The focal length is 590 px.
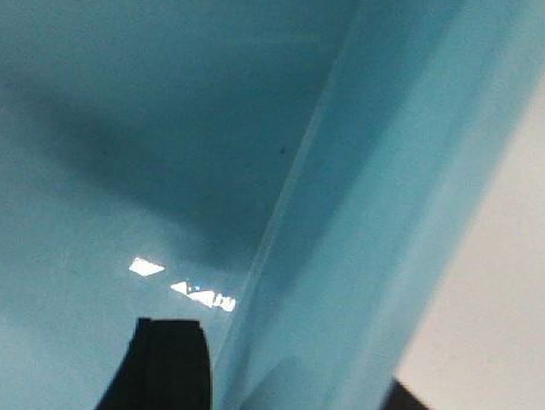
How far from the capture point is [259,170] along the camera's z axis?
0.158 metres

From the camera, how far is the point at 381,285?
93 mm

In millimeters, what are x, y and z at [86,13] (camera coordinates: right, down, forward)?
(-53, -54, 164)

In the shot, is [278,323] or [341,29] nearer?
[278,323]

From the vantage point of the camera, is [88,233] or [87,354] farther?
[88,233]

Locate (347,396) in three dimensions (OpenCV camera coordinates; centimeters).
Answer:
(0.9, 2.2, 7.0)

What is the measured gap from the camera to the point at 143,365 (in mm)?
93

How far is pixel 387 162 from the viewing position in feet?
0.319

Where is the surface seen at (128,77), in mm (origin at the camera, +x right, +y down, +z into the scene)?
(-40, -36, 164)

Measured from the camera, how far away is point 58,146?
6.92 inches

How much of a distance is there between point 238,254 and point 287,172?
2.6cm

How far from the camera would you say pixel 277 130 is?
0.524 ft

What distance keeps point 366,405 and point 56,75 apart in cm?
12.9

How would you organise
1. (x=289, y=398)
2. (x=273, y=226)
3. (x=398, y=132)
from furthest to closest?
1. (x=273, y=226)
2. (x=398, y=132)
3. (x=289, y=398)

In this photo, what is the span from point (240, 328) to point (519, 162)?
0.265ft

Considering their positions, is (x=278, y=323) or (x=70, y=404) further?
(x=70, y=404)

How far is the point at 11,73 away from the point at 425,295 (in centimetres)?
13.1

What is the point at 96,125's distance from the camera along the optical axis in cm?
16.7

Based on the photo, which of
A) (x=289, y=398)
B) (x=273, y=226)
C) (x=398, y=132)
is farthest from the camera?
(x=273, y=226)

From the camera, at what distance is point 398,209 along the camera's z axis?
3.43 inches

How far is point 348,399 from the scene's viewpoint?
71mm

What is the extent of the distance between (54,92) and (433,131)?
11.8 cm
